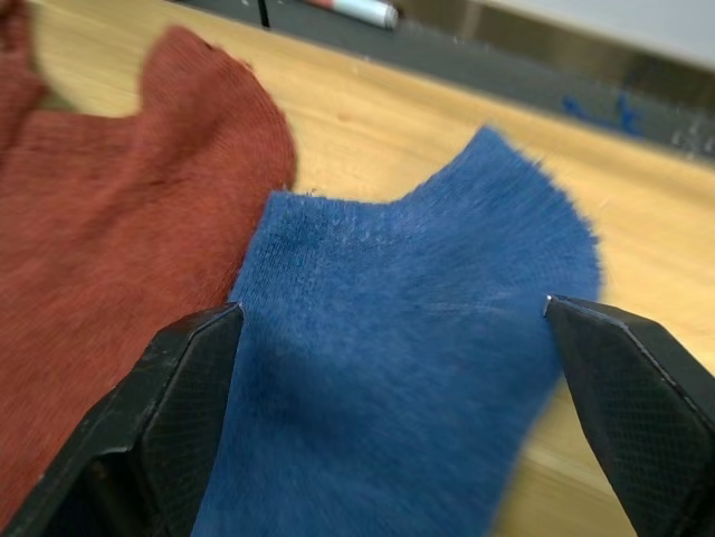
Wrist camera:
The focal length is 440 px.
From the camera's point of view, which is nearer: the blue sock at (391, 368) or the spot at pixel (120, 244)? the blue sock at (391, 368)
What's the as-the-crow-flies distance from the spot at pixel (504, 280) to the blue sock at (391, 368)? about 3.6 centimetres
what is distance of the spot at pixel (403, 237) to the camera about 11.5 centimetres
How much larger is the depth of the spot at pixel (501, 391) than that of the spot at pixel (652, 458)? about 3.0 centimetres
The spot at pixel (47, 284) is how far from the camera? about 12.0 centimetres
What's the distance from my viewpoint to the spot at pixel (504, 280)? about 10.8 centimetres
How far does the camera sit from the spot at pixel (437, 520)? about 9.0 centimetres
